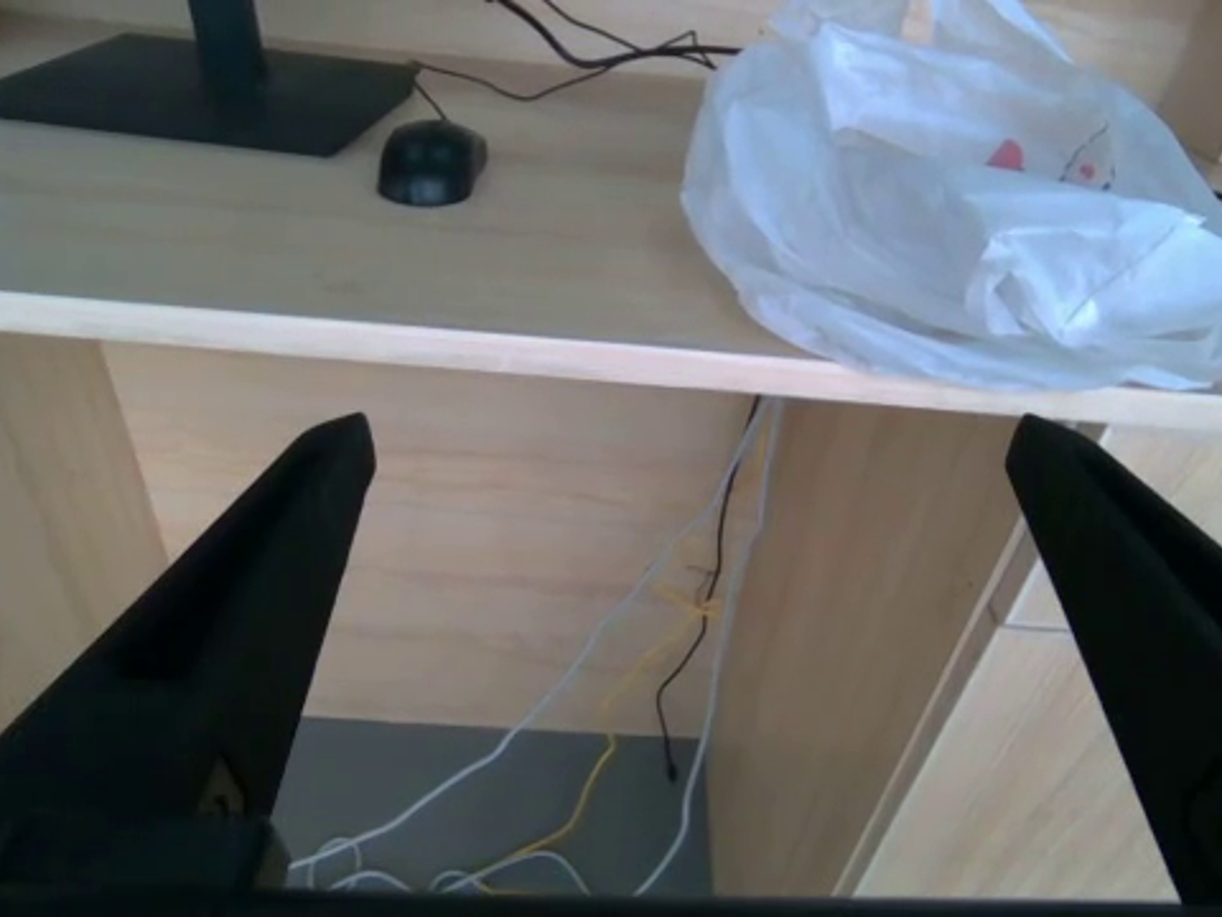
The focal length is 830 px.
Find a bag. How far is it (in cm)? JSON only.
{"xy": [955, 215], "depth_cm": 25.0}
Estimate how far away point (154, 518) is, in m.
0.984
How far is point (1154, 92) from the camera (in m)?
0.727
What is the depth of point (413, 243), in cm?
39.2
